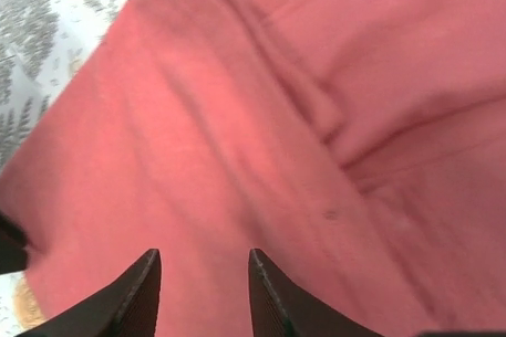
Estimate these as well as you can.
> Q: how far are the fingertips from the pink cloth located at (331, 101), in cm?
8.0cm from the fingertips.
